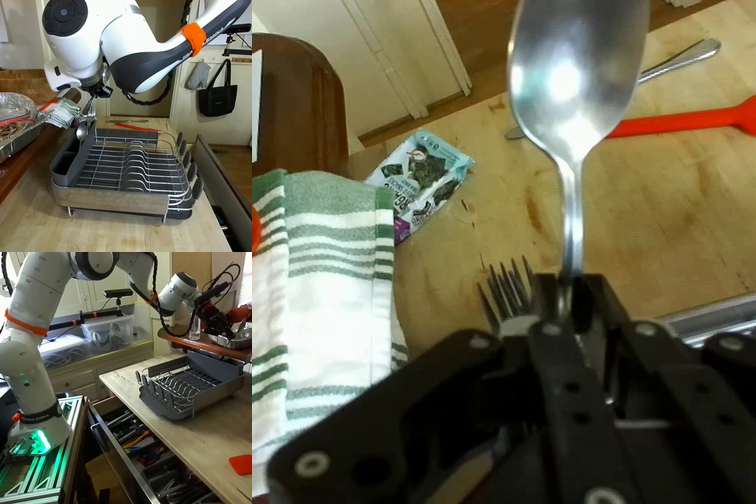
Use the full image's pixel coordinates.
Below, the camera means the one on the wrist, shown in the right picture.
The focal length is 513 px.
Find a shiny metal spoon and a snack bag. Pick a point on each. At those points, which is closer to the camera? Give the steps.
Shiny metal spoon: pixel (577, 84), depth ≈ 15.7 cm
Snack bag: pixel (424, 178), depth ≈ 55.7 cm
Comparison: 15.7 < 55.7
Answer: shiny metal spoon
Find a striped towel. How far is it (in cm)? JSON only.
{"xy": [335, 300], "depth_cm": 35.7}
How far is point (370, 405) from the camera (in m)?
0.098
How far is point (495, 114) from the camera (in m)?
0.624
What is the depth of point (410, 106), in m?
2.011
